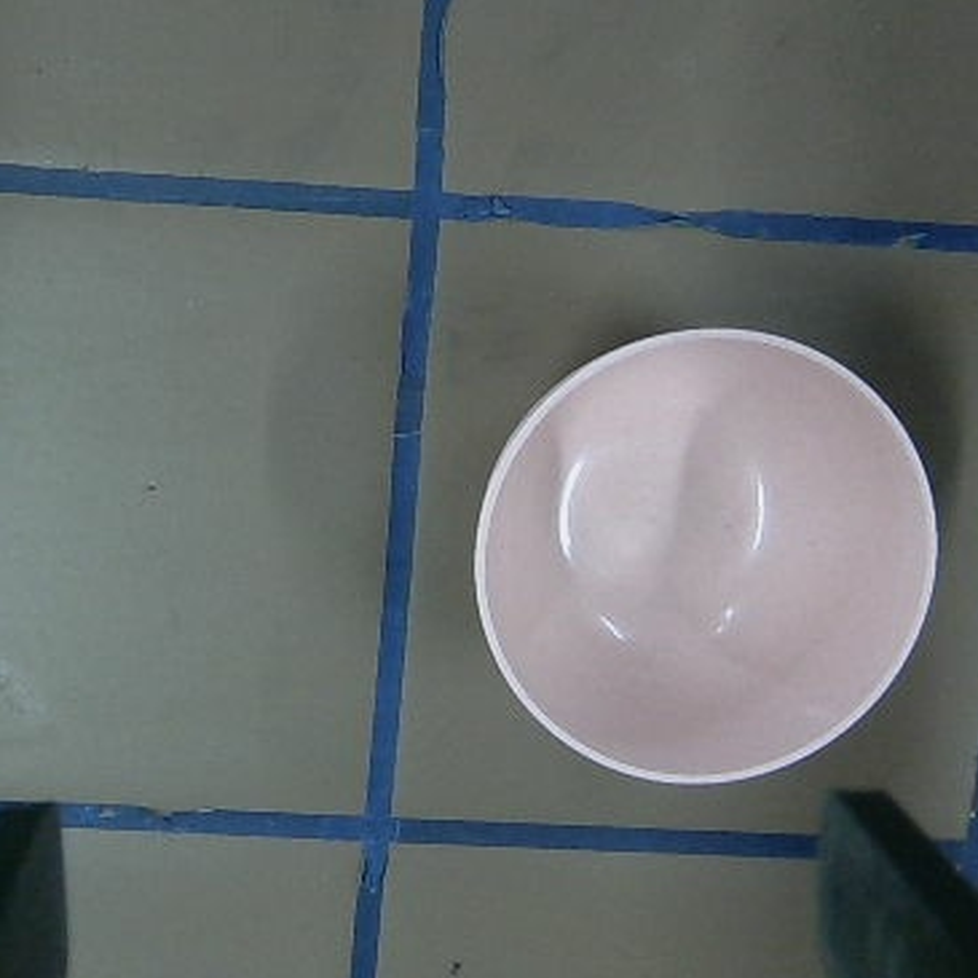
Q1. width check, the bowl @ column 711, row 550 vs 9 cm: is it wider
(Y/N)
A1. Y

